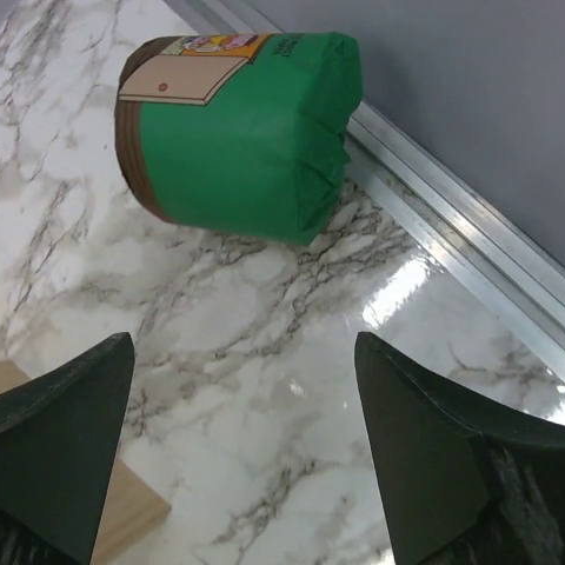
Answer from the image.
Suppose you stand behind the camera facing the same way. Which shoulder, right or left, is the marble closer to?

left

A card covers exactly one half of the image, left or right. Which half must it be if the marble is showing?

right

